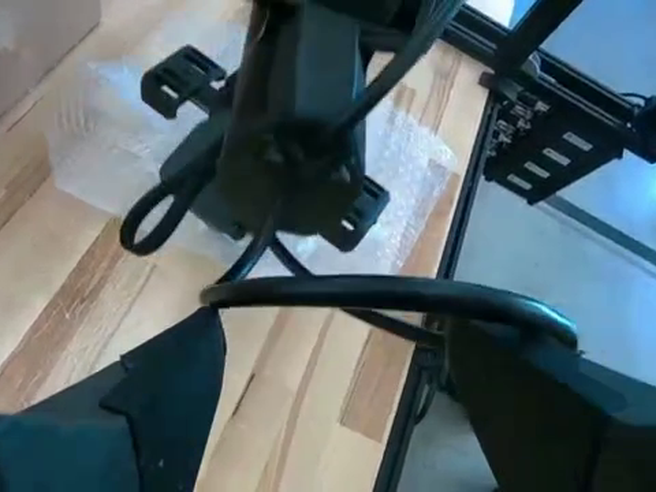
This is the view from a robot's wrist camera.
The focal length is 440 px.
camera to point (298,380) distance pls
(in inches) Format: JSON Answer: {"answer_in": 15.6}
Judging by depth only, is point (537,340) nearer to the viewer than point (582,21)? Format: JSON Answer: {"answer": true}
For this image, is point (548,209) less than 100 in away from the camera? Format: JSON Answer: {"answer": true}
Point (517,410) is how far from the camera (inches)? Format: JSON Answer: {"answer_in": 3.1}
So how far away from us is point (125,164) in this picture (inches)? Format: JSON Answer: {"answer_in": 16.5}
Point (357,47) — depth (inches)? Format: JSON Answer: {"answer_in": 7.2}
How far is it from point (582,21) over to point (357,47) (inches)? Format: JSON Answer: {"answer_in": 106.0}
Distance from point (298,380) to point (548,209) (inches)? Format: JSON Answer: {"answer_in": 66.6}
